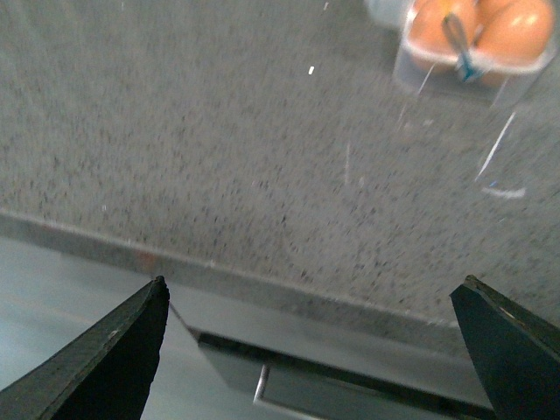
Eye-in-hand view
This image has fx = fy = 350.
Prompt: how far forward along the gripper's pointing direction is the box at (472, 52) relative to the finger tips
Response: approx. 18.1 cm

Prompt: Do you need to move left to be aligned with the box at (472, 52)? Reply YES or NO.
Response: NO

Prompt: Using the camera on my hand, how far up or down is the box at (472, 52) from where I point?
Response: 4.7 cm up

